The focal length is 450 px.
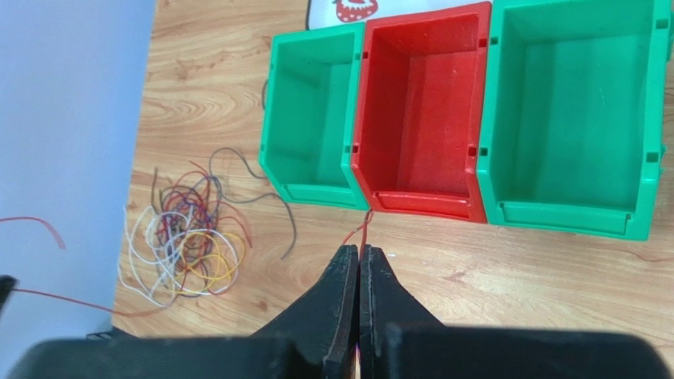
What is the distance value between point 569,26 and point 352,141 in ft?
0.677

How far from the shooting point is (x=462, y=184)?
0.433 m

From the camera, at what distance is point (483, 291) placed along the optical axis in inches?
16.29

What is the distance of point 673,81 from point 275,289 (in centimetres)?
46.3

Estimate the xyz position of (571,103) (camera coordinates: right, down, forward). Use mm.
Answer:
(205, -75, 383)

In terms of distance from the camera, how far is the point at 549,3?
13.01 inches

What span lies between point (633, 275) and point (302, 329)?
365 millimetres

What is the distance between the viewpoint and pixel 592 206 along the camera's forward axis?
1.089 feet

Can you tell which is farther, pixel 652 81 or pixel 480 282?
pixel 480 282

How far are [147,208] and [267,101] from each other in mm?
364

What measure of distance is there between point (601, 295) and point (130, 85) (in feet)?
2.606

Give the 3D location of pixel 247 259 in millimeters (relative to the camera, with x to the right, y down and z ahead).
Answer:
(-117, 93, 599)

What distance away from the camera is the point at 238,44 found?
653mm

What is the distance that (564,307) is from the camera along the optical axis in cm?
37.2

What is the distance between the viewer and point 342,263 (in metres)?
0.120

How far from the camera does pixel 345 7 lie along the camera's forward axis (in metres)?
0.540

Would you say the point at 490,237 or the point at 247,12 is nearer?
the point at 490,237

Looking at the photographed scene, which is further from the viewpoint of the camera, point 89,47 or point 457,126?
point 89,47

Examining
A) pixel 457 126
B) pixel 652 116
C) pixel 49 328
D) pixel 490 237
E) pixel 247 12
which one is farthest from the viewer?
pixel 49 328

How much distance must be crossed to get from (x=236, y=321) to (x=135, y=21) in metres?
0.568

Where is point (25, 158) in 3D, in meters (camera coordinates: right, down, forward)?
(-0.475, -0.047, 0.705)

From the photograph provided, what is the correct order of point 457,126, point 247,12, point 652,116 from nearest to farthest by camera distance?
point 652,116 < point 457,126 < point 247,12

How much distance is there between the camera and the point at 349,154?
1.390ft
